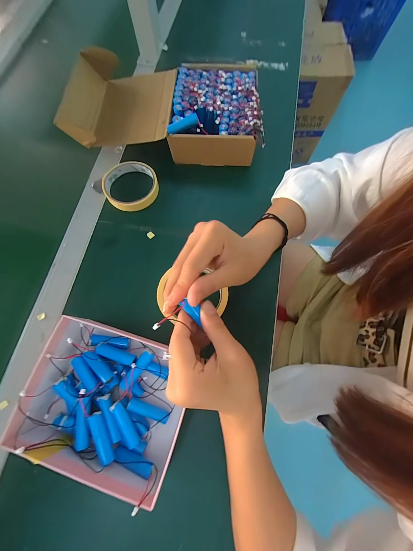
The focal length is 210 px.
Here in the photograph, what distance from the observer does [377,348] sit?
316 mm

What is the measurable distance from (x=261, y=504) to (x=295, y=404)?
0.236 metres

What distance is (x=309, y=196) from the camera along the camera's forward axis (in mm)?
284

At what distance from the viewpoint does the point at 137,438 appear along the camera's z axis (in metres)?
0.240

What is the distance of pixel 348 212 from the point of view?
300 mm

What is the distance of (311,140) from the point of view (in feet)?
3.773

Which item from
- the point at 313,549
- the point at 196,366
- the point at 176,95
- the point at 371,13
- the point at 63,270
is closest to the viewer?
the point at 196,366

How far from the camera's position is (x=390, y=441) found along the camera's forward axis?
0.548ft

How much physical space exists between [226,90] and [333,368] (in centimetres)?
48.6

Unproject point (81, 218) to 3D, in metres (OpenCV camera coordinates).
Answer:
(-0.200, -0.091, 0.343)

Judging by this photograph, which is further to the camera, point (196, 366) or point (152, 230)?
point (152, 230)

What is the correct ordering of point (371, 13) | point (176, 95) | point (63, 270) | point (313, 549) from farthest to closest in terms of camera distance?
1. point (371, 13)
2. point (176, 95)
3. point (63, 270)
4. point (313, 549)

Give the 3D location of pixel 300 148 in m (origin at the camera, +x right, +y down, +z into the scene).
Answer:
(0.522, -0.707, 1.196)

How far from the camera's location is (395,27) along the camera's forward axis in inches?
54.45

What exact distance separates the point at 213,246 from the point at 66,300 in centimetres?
24.9

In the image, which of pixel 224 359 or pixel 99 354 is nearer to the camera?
pixel 224 359

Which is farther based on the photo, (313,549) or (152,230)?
(152,230)

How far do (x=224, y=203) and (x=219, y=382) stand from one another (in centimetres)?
31.7

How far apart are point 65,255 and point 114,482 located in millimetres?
285

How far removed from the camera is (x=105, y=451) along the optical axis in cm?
22.5

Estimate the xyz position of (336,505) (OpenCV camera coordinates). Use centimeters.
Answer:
(32.0, 56.6, 53.0)

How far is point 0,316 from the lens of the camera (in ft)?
1.310

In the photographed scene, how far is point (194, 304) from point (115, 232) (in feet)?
0.726
